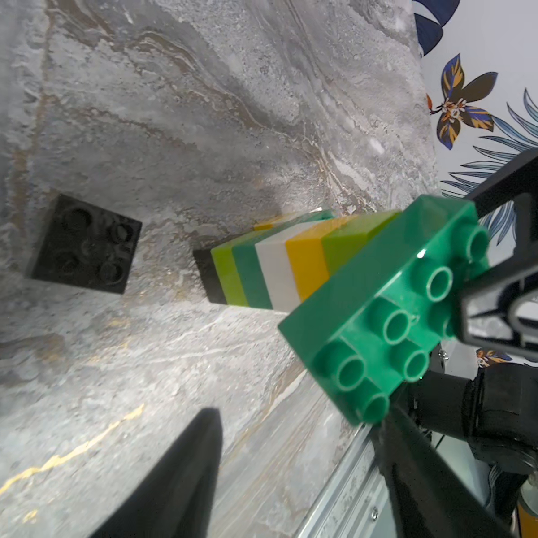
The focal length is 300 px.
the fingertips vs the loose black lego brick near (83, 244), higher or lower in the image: lower
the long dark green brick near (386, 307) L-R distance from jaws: right by 2.2 centimetres
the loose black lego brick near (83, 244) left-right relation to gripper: left
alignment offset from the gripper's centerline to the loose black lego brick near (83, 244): left by 8.7 centimetres; up by 3.8 centimetres
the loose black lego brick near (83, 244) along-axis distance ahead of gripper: 4.6 centimetres
